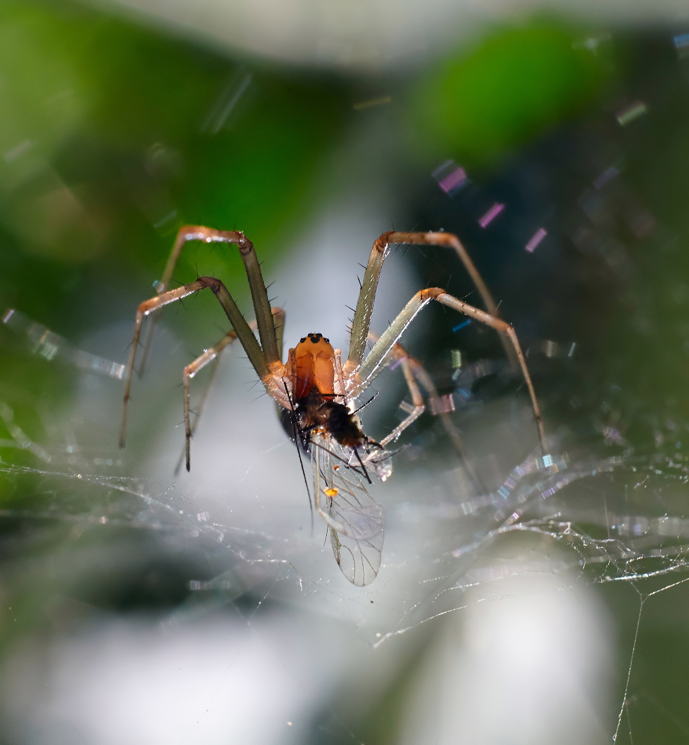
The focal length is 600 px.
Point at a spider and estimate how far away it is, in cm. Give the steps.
Pixel: (328, 384)
Edges: (196, 225), (380, 562)
Apparent size = √((380 − 196)² + (562 − 225)²) = 384 px
Real size ≈ 1.4 cm
Depth = focal length × real size / apparent size = 600 × 1.4 / 384 = 2.2 cm
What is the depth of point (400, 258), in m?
0.023
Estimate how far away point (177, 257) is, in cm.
2.2
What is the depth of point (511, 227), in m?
0.028
